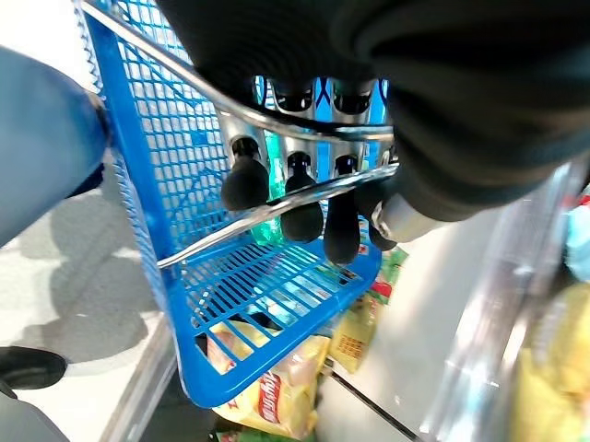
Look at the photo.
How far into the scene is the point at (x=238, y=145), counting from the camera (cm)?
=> approx. 11.4 centimeters
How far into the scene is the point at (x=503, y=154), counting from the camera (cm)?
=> approx. 5.3 centimeters
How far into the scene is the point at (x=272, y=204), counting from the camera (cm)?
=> approx. 11.5 centimeters
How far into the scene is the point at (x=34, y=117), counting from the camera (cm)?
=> approx. 17.0 centimeters
